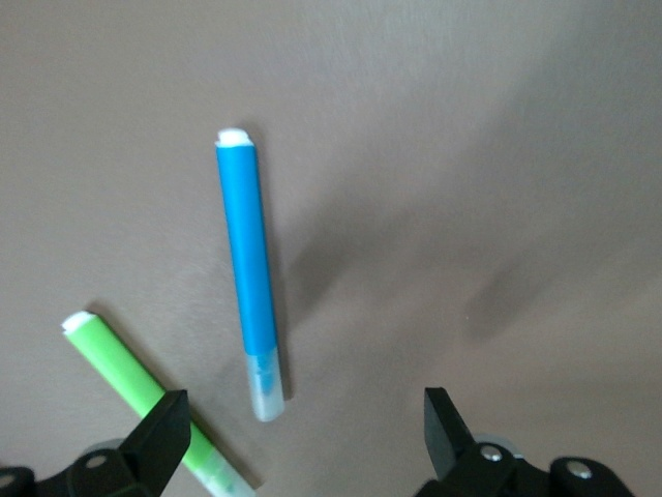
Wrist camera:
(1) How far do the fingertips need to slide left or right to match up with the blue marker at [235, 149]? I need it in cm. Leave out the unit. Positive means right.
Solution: -2.7
